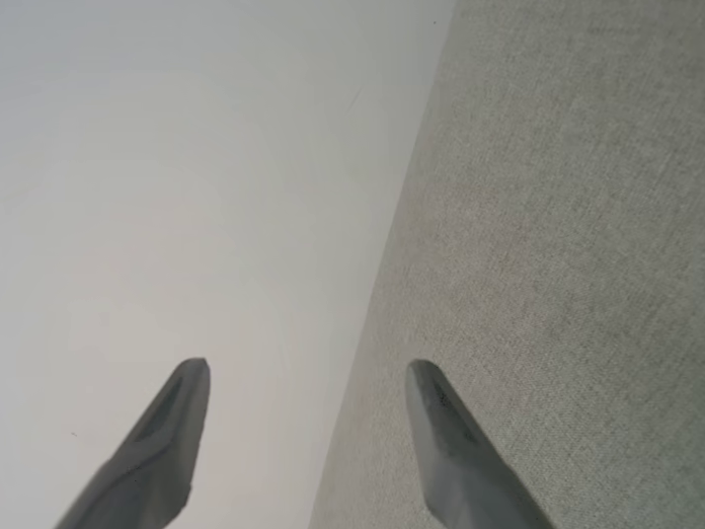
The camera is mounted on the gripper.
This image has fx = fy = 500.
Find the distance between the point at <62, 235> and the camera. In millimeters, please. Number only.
520
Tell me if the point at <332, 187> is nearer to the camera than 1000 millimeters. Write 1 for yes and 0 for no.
1
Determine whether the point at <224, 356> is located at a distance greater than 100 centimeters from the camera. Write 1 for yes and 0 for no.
0
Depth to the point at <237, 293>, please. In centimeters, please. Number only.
58.9
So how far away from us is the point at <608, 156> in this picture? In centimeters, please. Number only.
17.3
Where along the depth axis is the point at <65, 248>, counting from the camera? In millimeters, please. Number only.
526
